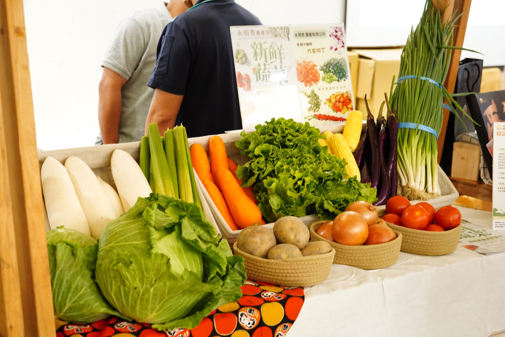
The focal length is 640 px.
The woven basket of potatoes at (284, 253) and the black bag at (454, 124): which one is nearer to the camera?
woven basket of potatoes

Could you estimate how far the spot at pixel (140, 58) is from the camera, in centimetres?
235.1

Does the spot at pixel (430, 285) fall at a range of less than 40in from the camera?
no

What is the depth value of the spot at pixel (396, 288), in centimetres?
138.8

